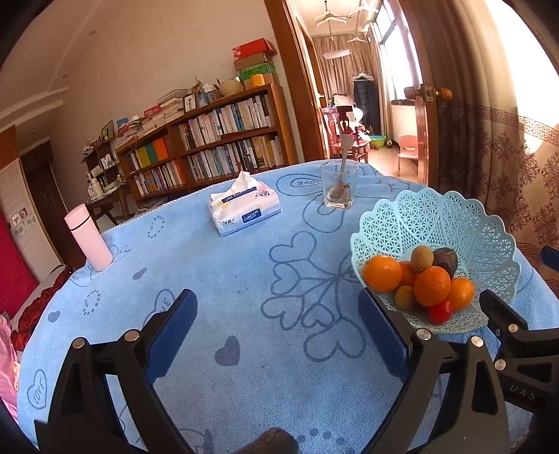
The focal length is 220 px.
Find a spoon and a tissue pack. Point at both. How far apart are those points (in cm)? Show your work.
Spoon: at (340, 185), depth ~ 36.7 cm
Tissue pack: at (245, 206), depth ~ 38.6 cm
Difference in the image plane ~ 17.4 cm
Depth difference = 38.6 - 36.7 = 1.9 cm
Distance = sqrt(difference in the image plane**2 + depth difference**2) = sqrt(17.4**2 + 1.9**2) = 17.5 cm
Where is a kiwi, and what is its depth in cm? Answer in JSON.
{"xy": [422, 257], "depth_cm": 17.4}
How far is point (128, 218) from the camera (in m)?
1.759
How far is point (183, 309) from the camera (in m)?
0.093
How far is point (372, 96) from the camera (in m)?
3.539
